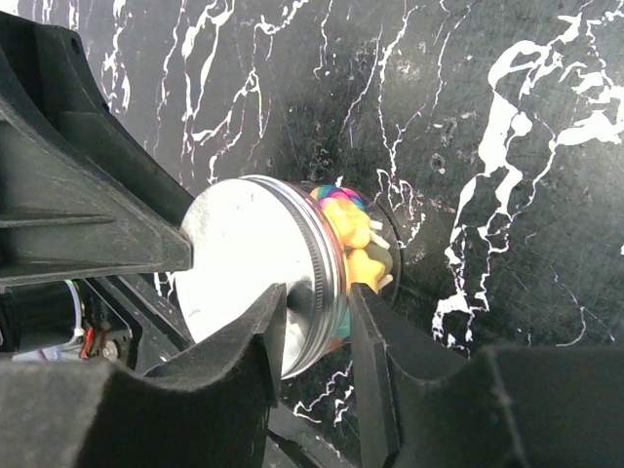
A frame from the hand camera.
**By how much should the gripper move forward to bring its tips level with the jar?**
The jar is 0.013 meters ahead.

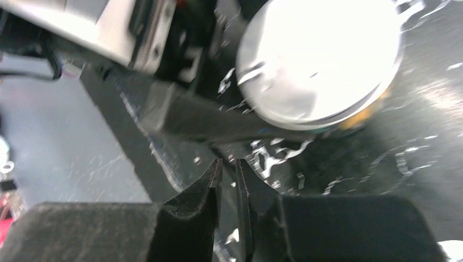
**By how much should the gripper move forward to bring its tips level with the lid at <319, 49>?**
The lid at <319, 49> is 0.028 meters ahead.

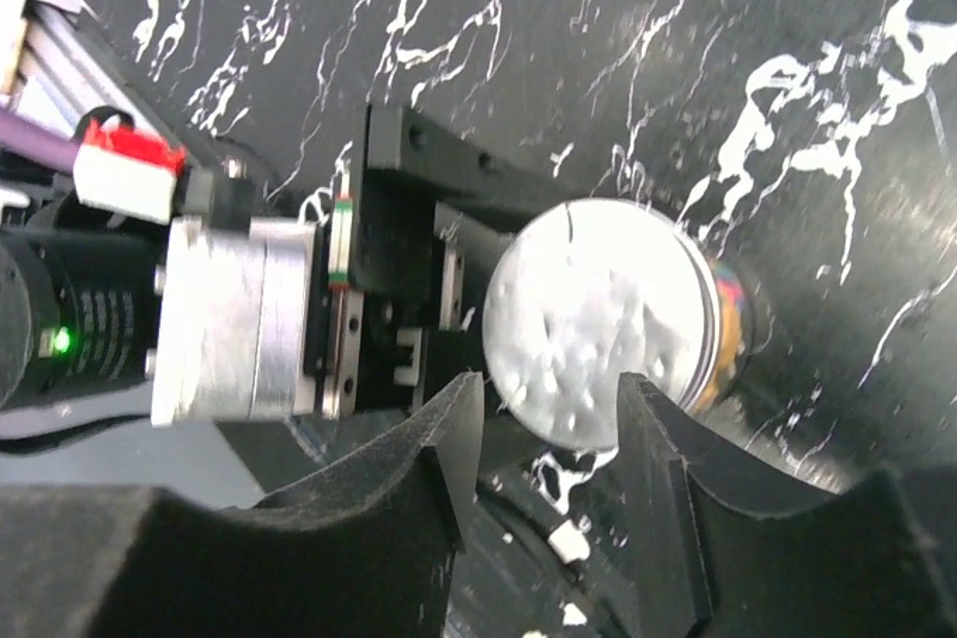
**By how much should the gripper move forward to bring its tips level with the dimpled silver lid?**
The dimpled silver lid is 0.046 meters ahead.

